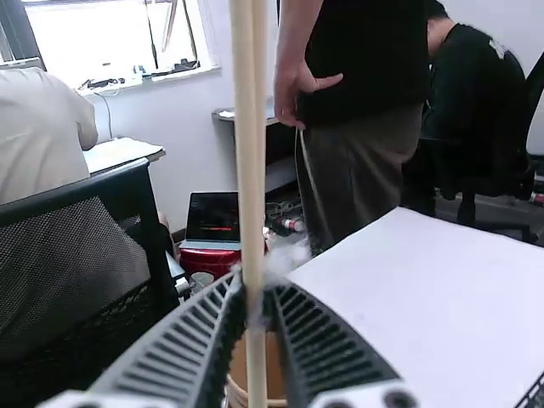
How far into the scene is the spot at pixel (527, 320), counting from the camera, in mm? About 460mm
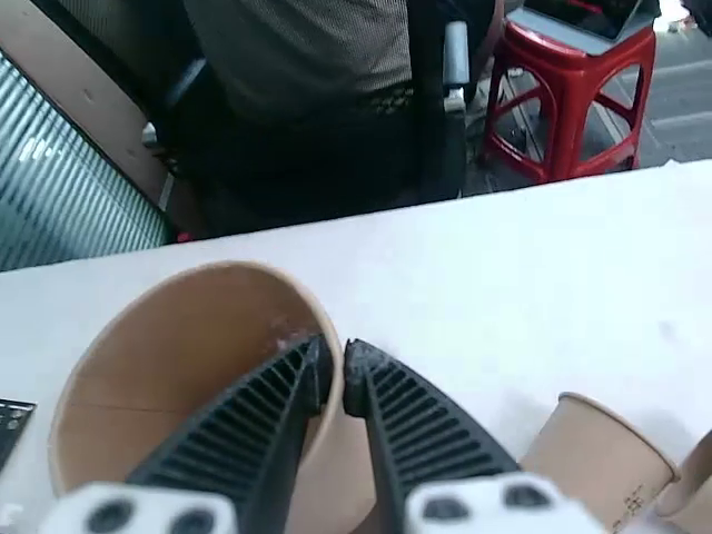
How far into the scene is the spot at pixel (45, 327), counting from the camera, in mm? About 473mm
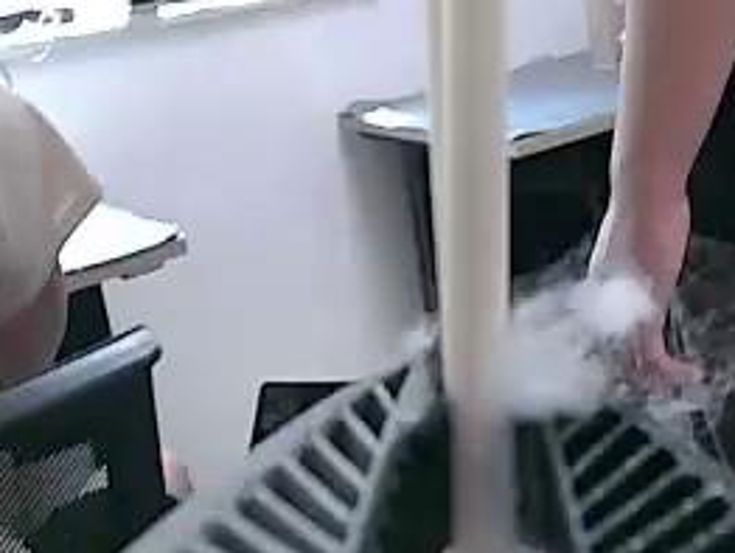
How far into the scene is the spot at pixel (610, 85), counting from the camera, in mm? About 2321mm
